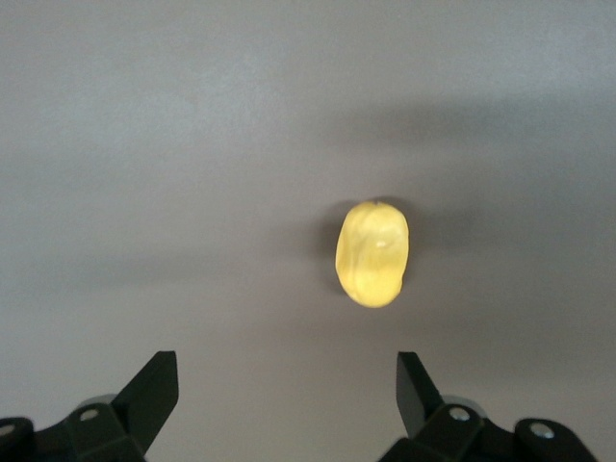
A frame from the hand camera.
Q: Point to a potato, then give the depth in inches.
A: <372, 252>, 11 inches
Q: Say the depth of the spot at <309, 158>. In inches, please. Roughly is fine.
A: 13 inches
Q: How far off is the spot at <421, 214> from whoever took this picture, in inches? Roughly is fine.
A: 13 inches
